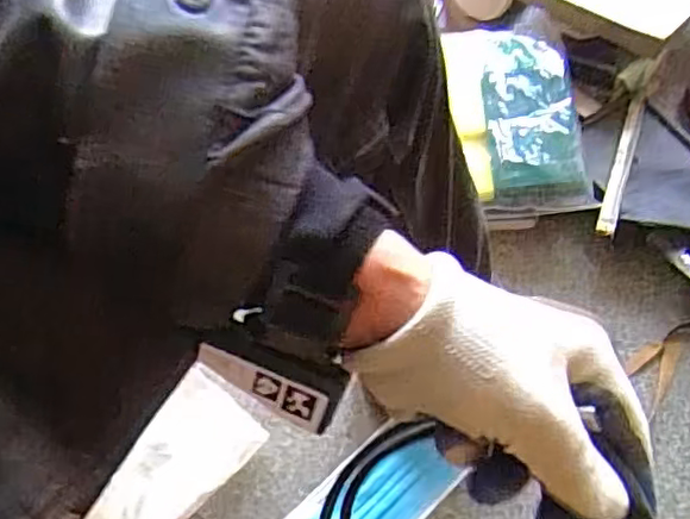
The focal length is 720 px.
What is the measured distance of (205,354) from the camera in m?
0.32

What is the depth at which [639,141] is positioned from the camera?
773 mm

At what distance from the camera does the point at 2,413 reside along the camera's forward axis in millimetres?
297

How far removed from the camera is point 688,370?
71.1cm

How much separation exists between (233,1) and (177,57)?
32 millimetres

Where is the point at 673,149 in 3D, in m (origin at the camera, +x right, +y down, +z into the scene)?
(0.356, -0.119, 0.767)

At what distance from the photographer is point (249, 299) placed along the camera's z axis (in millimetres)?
295

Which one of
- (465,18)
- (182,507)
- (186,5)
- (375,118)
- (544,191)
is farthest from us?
(465,18)

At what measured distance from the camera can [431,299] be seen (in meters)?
0.28

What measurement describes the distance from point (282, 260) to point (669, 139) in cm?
63.5

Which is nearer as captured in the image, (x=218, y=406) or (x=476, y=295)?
(x=476, y=295)

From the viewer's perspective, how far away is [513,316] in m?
0.29

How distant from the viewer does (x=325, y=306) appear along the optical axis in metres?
0.29

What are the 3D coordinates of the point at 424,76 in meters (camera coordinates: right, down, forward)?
(0.042, -0.096, 0.377)

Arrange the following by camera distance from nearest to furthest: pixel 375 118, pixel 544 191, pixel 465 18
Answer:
pixel 375 118 < pixel 544 191 < pixel 465 18

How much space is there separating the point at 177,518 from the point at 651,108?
25.49 inches

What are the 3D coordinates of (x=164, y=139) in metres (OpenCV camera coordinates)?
(-0.064, -0.043, 0.262)

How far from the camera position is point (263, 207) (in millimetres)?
270

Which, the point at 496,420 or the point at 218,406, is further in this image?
the point at 218,406

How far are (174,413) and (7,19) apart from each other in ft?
1.72

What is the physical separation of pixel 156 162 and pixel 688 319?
2.073ft

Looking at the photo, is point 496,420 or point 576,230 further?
point 576,230

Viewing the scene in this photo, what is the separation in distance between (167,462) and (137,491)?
36mm
